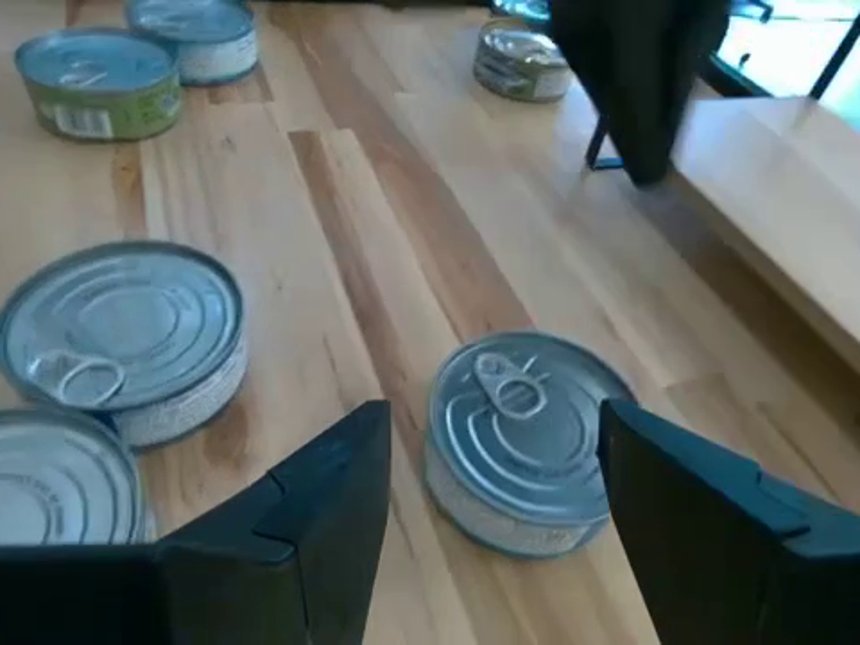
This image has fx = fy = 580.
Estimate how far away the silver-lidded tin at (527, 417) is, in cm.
23.3
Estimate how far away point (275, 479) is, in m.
0.072
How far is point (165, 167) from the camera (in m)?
0.336
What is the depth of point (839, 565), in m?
0.051
